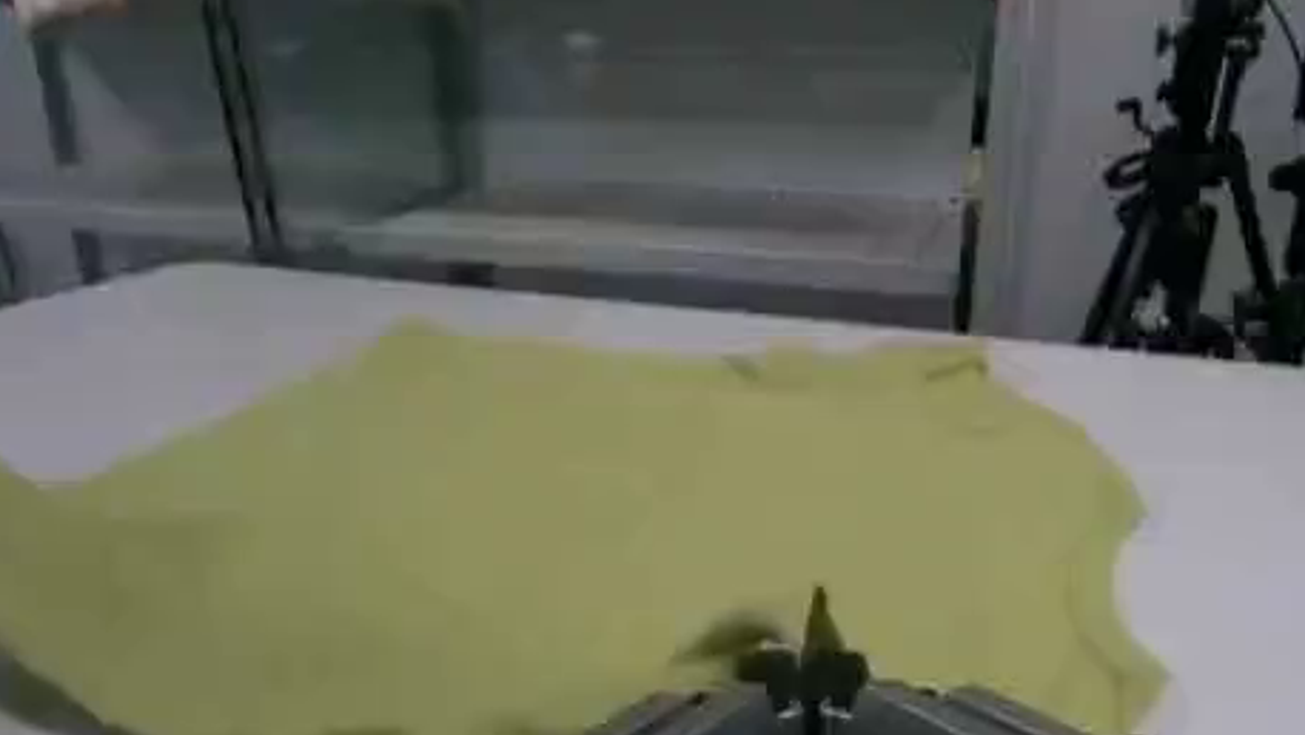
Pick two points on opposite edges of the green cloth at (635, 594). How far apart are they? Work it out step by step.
True size ≈ 44.6 cm
Opposite edges: (69, 692), (1139, 507)
Size in pixels = √((1139 - 69)² + (692 - 507)²) = 1086 px
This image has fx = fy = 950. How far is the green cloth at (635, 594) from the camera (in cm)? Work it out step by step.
Distance from the camera = focal length × true size / size in pixels = 950 × 44.6 / 1086 = 39.0 cm
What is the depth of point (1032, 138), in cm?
152.8
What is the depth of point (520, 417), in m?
0.563
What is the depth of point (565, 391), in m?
0.602
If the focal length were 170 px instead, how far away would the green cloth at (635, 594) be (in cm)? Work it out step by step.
Distance from the camera = focal length × true size / size in pixels = 170 × 44.6 / 1086 = 7.0 cm
